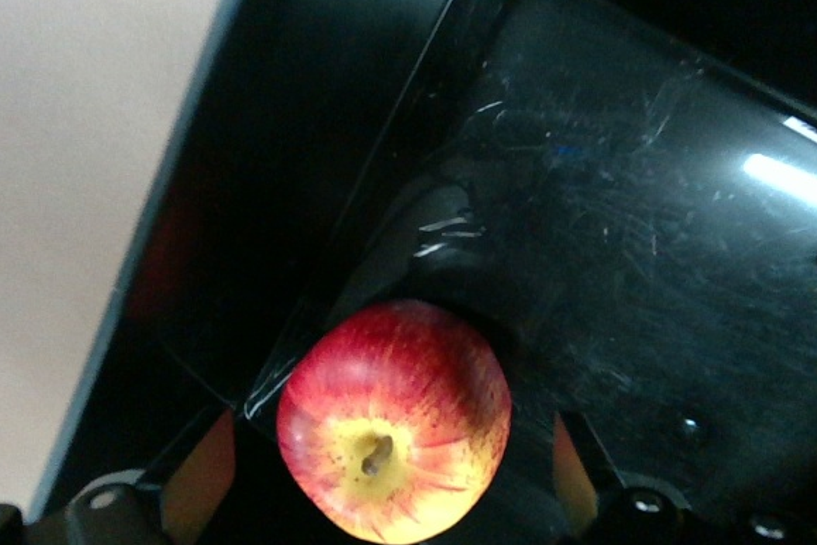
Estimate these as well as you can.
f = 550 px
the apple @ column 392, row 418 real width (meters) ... 0.071
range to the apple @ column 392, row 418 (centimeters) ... 15.1
